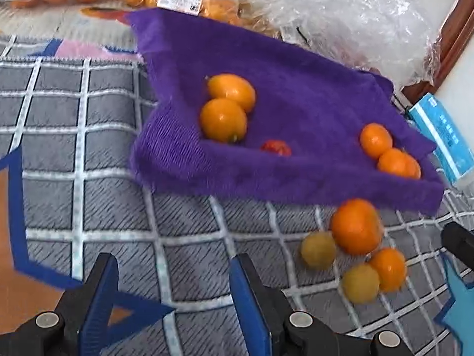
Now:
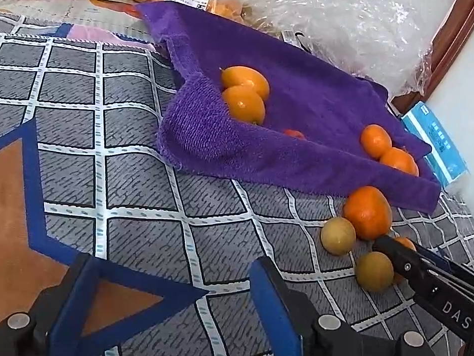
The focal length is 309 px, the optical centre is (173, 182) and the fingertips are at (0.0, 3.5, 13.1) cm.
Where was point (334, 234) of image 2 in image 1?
[315, 248]
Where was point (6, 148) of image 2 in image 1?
out of view
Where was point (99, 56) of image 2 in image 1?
[85, 74]
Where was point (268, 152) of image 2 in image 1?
[243, 171]
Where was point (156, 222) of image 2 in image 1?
[129, 244]
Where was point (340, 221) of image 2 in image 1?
[323, 236]
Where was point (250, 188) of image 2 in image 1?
[228, 204]
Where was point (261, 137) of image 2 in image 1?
[233, 157]
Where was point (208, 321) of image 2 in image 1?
[172, 337]
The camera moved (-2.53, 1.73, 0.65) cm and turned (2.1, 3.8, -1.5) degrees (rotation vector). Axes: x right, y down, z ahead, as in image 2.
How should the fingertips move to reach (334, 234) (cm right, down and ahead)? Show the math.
Same point in image 1: (315, 248)
Lens distortion: too large to triangulate
Depth ≈ 16.6 cm
Right of the camera ≈ 9.7 cm
Down from the camera ≈ 3.1 cm
Offset = (right, down, depth) - fingertips = (9.7, 3.1, 16.6) - (0.0, 3.5, 13.1) = (9.7, -0.4, 3.5) cm
If I closed now, would that point be between the fingertips? no
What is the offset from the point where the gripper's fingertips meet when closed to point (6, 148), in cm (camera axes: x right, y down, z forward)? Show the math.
Same point in image 1: out of view, so can't triangulate
Depth ≈ 13.6 cm
Right of the camera ≈ -8.3 cm
Down from the camera ≈ -1.7 cm
Offset = (right, down, depth) - fingertips = (-8.3, -1.7, 13.6) - (0.0, 3.5, 13.1) = (-8.3, -5.2, 0.5) cm
If I closed now, would that point be between the fingertips? no
